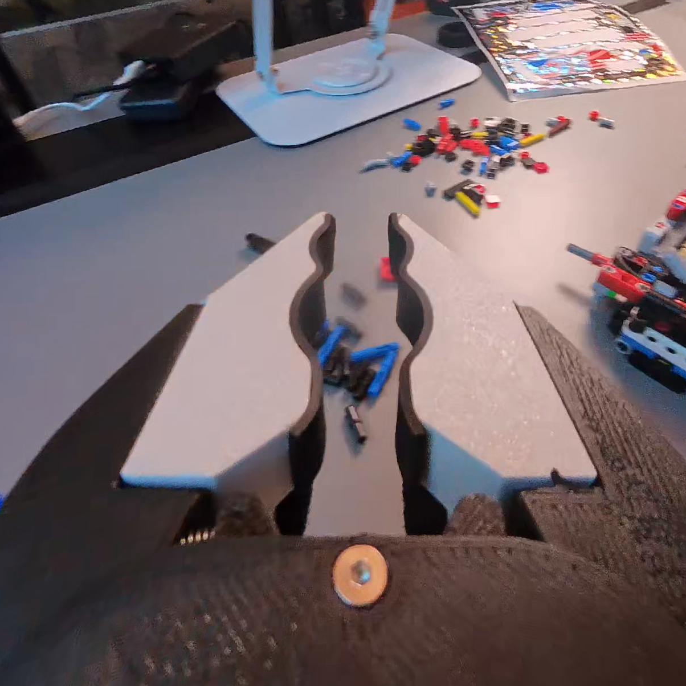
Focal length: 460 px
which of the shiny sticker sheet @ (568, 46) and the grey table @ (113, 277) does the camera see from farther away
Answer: The shiny sticker sheet.
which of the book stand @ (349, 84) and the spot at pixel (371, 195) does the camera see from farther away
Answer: The book stand @ (349, 84).
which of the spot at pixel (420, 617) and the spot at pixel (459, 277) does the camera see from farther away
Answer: The spot at pixel (459, 277).
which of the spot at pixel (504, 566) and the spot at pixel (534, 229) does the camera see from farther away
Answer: The spot at pixel (534, 229).
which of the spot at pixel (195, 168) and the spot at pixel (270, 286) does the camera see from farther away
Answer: The spot at pixel (195, 168).
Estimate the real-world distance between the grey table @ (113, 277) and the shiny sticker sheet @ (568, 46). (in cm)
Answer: Roughly 44.0 cm.
